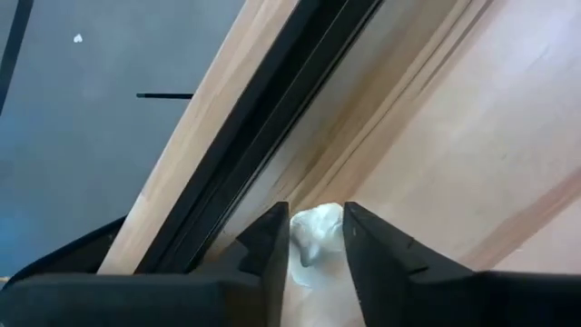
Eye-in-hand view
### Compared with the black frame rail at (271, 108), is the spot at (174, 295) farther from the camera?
No

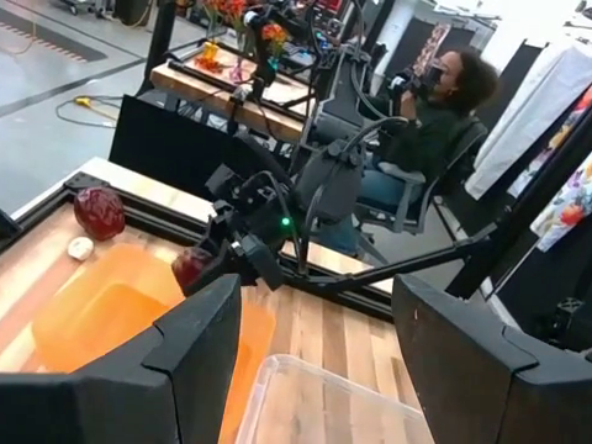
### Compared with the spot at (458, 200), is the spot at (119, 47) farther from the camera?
Yes

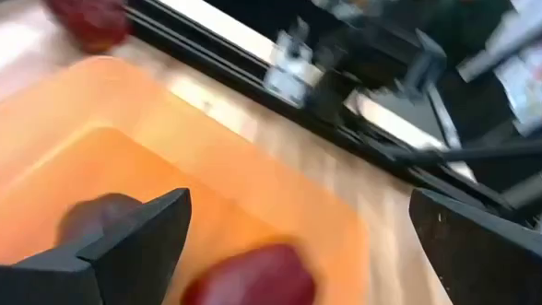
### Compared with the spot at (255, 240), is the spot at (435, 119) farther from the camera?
Yes

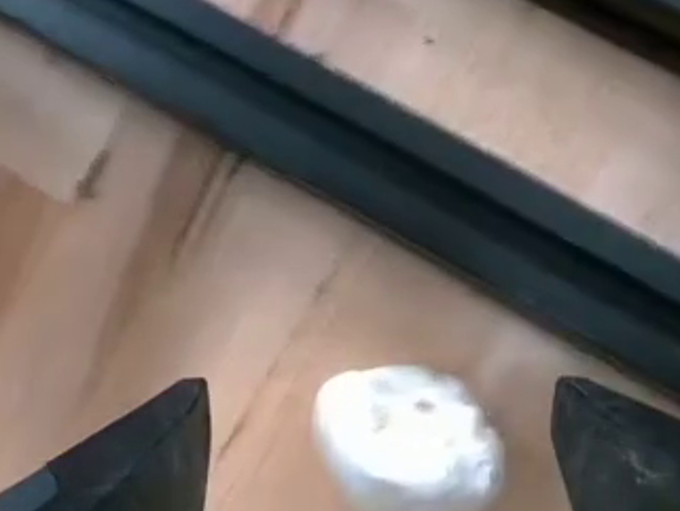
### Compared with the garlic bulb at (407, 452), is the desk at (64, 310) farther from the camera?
Yes

